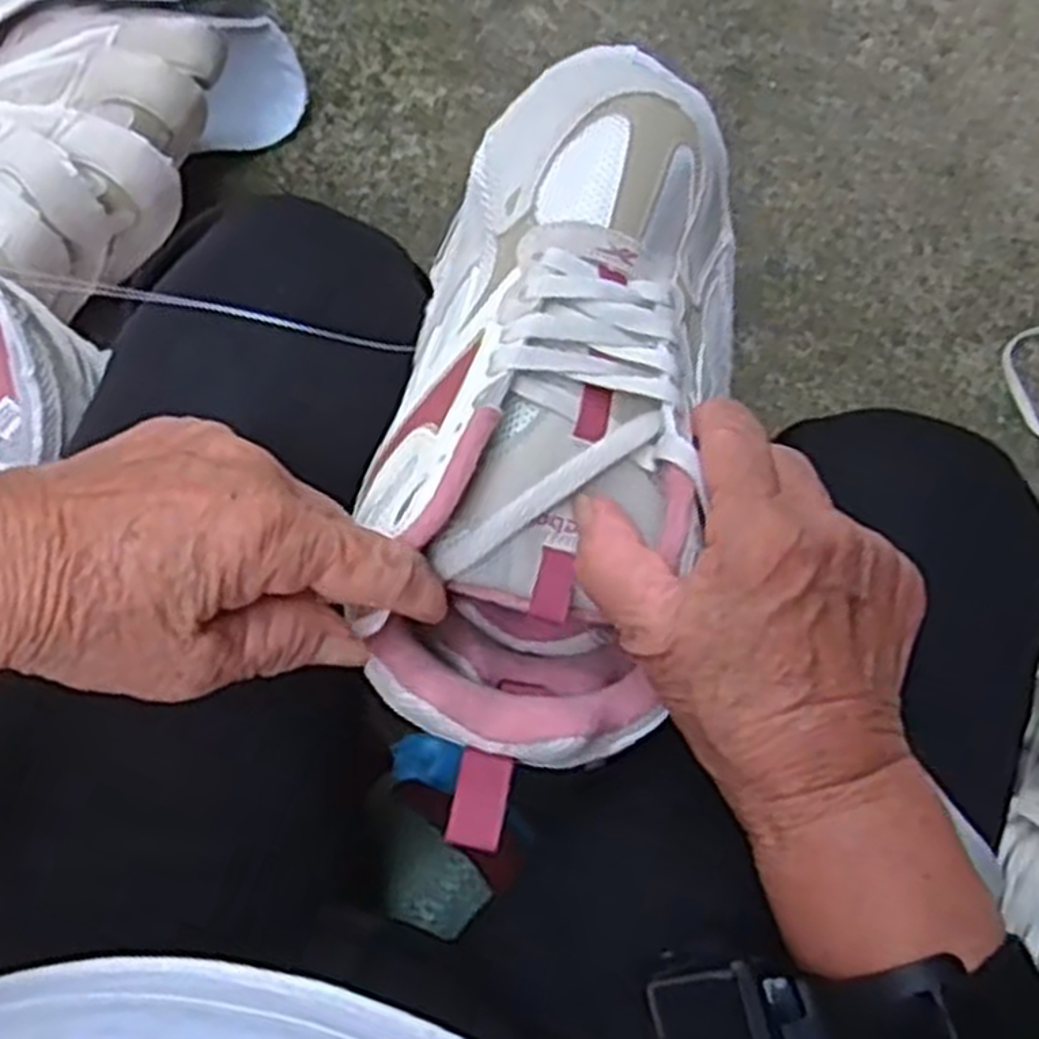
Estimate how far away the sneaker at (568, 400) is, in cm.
36.1
